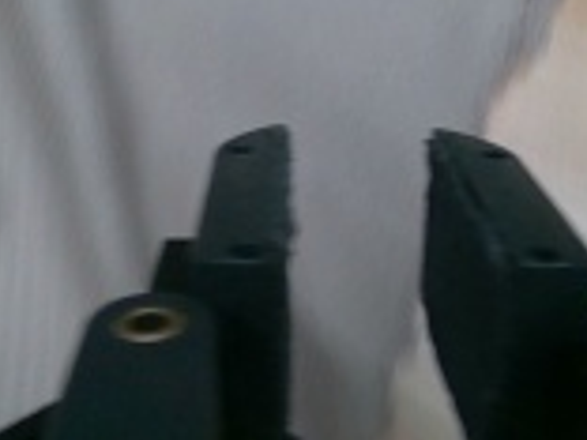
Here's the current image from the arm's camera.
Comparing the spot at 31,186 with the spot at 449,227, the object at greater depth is the spot at 31,186.
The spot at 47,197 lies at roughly 14.7 centimeters from the camera.
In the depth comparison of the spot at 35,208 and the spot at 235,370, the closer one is the spot at 235,370.
